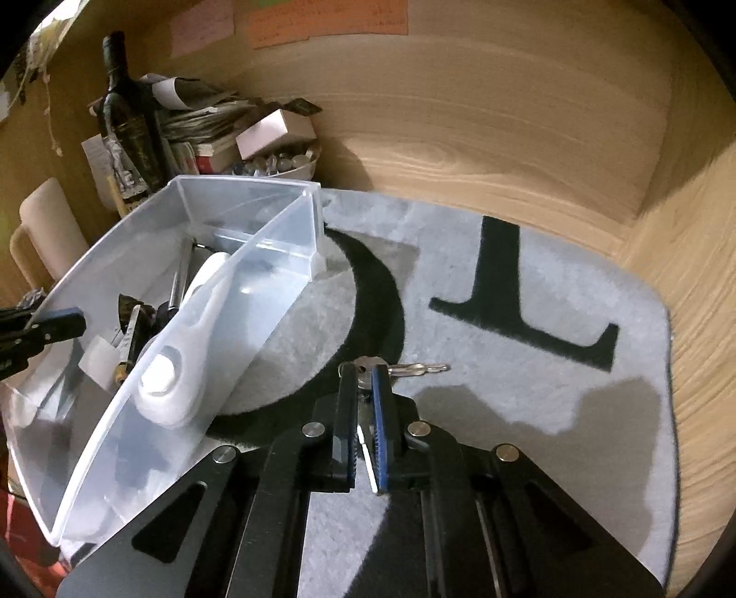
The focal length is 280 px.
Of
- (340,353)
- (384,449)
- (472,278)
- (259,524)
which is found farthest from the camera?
(472,278)

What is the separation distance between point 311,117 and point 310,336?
0.292 metres

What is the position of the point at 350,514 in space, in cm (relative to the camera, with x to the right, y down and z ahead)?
(-0.5, 10.4, 11.3)

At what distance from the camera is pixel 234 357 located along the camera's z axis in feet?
0.508

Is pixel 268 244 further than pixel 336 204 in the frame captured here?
No

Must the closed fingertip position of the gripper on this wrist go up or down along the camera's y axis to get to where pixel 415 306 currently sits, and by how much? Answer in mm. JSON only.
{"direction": "up", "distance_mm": 36}

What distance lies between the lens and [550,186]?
0.850 feet

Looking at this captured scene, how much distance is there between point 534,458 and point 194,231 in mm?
344

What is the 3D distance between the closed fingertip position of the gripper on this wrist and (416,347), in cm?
6.4

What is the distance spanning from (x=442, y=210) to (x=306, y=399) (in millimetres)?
234

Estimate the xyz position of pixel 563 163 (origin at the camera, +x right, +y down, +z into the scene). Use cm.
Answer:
(23.3, -16.2, 23.3)

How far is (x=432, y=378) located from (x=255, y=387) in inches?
4.28

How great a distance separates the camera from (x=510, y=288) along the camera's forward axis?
213mm

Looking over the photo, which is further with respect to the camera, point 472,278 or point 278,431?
point 472,278

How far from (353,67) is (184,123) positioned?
0.682 feet

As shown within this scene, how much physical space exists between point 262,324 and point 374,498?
0.406 feet

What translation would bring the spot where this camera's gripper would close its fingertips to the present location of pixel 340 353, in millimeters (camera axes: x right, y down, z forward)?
(-14, -6, 50)

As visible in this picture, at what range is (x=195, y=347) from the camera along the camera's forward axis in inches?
4.67

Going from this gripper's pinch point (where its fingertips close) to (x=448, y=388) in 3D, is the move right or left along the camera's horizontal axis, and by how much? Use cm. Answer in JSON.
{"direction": "right", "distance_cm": 5.2}

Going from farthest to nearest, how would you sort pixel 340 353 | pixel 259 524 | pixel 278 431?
pixel 340 353 → pixel 278 431 → pixel 259 524

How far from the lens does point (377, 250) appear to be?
9.62 inches

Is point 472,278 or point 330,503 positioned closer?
point 330,503

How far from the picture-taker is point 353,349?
0.181 m

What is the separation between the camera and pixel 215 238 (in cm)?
24.8

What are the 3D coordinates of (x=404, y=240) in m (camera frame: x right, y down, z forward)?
(0.040, -0.059, 0.253)

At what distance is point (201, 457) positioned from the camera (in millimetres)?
129

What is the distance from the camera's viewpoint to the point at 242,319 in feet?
0.501
